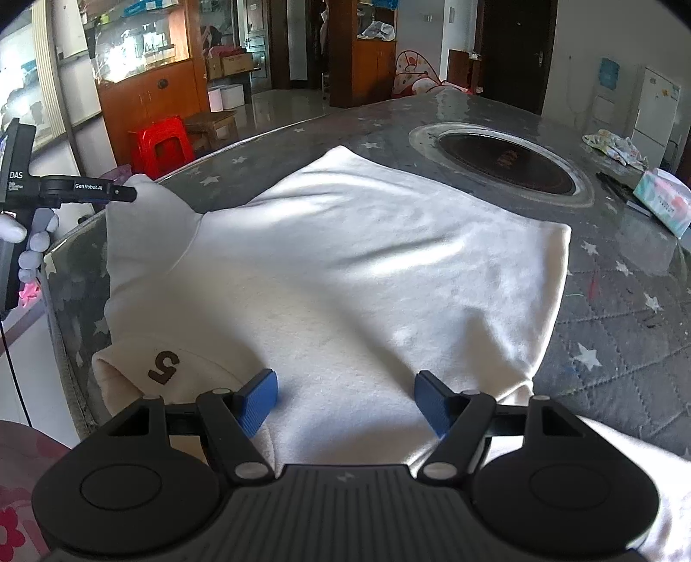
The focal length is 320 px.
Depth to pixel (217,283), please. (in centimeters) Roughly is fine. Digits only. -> 21
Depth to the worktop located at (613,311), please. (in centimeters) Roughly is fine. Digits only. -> 20
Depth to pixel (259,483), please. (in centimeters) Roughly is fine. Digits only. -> 5
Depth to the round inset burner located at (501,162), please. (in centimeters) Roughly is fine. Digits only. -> 41
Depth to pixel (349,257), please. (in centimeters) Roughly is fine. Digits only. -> 23
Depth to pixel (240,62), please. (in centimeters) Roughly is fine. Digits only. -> 296
